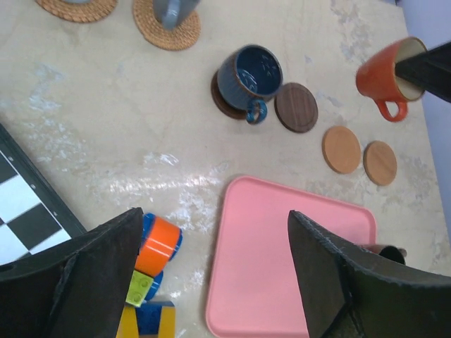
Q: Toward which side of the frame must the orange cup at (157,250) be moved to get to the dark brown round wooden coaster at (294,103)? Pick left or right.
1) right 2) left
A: 1
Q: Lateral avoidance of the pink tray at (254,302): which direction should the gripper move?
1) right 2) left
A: 2
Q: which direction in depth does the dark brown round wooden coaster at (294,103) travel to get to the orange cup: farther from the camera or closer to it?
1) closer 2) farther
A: 1
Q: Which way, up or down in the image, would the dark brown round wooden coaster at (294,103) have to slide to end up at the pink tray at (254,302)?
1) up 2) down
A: 2
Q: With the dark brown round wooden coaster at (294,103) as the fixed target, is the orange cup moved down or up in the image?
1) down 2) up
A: 2
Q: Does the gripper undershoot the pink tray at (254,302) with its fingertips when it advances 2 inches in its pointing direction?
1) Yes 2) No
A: 2
